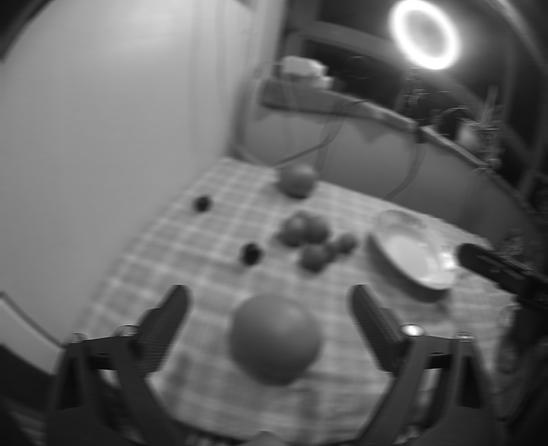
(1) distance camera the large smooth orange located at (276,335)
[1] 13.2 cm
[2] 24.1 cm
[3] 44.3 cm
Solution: 1
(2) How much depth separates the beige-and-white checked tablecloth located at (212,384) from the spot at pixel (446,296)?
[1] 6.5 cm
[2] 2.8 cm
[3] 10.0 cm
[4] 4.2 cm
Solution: 3
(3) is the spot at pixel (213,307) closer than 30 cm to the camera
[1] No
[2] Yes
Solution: 2
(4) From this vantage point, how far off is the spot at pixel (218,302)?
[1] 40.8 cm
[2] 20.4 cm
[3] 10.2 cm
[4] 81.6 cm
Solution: 2
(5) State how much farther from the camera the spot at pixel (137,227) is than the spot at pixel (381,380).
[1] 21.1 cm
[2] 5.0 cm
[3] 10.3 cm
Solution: 3
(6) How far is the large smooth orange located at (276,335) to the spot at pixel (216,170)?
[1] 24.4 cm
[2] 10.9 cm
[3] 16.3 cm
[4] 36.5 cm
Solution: 4
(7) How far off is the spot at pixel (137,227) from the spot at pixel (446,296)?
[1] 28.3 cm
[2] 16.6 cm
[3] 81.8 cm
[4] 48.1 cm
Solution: 4
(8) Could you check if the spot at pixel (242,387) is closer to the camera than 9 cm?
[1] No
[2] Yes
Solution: 1
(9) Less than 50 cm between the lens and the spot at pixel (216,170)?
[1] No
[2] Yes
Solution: 2
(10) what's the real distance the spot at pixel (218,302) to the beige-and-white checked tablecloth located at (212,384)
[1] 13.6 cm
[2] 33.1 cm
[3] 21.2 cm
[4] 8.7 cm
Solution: 4
